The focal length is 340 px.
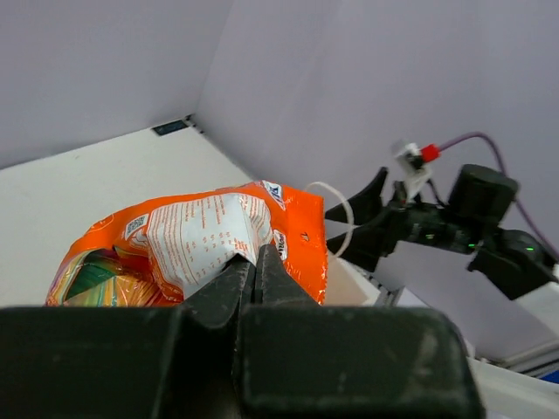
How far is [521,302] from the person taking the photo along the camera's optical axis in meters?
0.43

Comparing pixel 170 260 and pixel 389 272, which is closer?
pixel 170 260

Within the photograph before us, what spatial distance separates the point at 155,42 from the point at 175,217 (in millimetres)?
702

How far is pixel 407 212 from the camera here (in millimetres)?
453

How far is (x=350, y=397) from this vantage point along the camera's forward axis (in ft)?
0.10

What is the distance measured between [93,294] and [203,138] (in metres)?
0.84

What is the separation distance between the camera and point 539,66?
21.71 inches

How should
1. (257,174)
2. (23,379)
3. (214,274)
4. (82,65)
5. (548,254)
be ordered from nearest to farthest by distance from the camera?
(23,379)
(214,274)
(548,254)
(82,65)
(257,174)

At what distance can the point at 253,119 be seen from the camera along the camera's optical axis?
0.90 m

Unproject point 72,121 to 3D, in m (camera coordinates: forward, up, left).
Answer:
(0.678, 0.182, 0.399)

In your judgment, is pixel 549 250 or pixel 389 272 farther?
pixel 389 272

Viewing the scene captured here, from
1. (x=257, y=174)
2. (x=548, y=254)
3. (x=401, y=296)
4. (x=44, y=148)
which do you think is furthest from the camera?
(x=257, y=174)

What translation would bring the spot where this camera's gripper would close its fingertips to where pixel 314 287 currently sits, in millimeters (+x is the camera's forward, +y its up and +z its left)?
(3, -16, -24)

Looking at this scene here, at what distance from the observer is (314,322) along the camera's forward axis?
0.03 meters

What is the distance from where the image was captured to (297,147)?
86.2 cm

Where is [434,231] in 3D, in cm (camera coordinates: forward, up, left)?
(45.6, -2.5, -21.6)

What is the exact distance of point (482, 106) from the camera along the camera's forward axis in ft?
2.03

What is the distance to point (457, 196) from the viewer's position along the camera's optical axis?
43.6cm

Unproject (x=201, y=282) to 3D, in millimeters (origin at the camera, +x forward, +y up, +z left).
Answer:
(121, -25, 25)

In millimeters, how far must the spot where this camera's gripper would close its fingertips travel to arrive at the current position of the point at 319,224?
40

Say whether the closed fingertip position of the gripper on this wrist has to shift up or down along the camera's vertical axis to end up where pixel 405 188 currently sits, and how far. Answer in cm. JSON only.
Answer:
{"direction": "up", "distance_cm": 4.9}

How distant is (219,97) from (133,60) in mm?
271

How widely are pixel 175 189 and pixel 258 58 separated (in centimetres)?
37.1

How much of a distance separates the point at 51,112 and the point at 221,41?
43.2 centimetres

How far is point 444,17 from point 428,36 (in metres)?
0.04

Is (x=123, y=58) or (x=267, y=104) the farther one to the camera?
(x=267, y=104)

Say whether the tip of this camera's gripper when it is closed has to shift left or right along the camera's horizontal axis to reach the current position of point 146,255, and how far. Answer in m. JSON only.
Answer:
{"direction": "left", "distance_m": 0.045}
